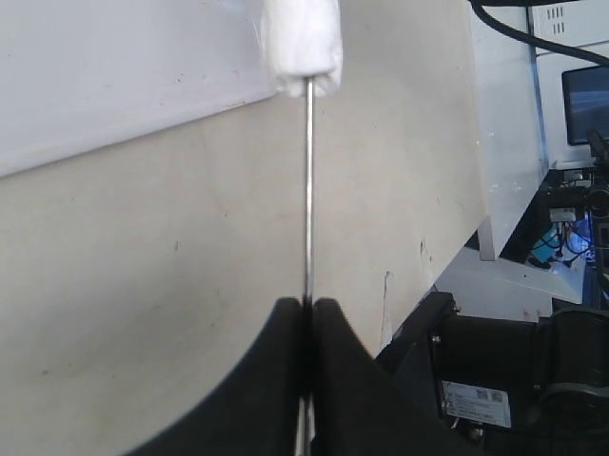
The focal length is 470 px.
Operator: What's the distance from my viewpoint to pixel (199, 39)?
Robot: 25.5 centimetres
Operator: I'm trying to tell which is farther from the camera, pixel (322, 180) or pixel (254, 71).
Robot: pixel (322, 180)
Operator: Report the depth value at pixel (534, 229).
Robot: 143.8 centimetres
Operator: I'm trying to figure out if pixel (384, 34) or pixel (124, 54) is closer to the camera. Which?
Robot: pixel (124, 54)
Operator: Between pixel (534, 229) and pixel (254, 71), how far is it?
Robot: 136.9 centimetres
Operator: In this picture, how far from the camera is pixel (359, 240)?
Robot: 40.1 centimetres
